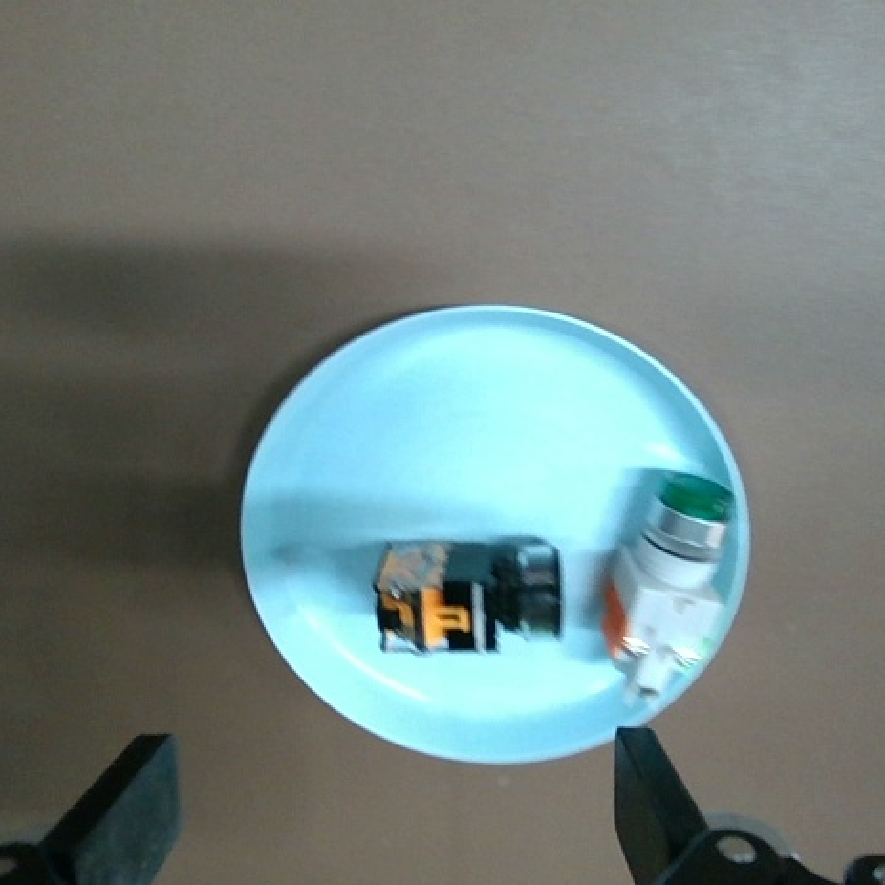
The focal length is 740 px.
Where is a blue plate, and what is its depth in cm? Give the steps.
Location: (461, 423)
Edges: (239, 535), (750, 535)
Span in the image = 750 - 239 = 511 px
Physical span: about 18.5 cm
Depth = focal length * physical span / span in the image = 740 * 18.5 / 511 = 26.8 cm
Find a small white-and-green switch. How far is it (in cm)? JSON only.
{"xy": [671, 576], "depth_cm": 25.3}
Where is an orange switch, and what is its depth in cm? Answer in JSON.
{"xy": [452, 595], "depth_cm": 25.7}
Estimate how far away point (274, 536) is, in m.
0.284
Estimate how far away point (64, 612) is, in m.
0.311
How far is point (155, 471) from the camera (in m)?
0.286
